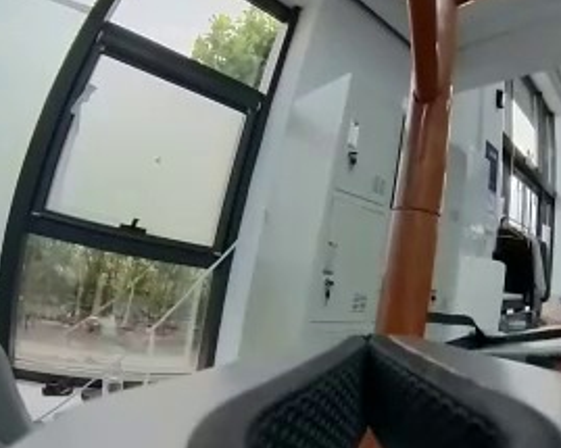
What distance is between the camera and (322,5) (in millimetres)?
1516

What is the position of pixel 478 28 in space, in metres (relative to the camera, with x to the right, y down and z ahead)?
(1.402, -1.466, 1.737)

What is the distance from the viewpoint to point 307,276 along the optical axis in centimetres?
102.9

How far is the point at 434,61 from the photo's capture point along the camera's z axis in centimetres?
16.3

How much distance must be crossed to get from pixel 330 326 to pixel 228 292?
67.9 centimetres

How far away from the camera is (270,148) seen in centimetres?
152.7

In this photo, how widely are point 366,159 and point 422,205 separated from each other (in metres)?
0.98

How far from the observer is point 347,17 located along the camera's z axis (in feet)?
5.33

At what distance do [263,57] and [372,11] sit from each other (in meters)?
0.79

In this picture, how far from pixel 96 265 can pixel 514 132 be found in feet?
16.12

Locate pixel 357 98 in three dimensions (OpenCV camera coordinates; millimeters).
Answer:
(269, -461, 1073)

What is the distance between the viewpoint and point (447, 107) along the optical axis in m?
0.19

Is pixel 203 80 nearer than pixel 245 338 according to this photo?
No

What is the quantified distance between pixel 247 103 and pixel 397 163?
873mm

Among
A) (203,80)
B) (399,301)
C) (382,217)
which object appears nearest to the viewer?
(399,301)

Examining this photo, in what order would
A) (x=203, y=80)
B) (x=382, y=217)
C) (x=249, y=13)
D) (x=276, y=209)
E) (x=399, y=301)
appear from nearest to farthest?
1. (x=399, y=301)
2. (x=382, y=217)
3. (x=276, y=209)
4. (x=203, y=80)
5. (x=249, y=13)

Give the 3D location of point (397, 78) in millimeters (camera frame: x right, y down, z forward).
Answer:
(756, -994, 1877)

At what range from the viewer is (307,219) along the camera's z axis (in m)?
1.09

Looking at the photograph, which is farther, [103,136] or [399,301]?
[103,136]

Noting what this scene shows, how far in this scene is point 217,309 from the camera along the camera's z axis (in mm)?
1630

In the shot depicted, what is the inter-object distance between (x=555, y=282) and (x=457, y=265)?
551.1 centimetres

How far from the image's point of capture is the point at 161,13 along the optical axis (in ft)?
4.68

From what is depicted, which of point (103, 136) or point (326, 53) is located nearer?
point (103, 136)
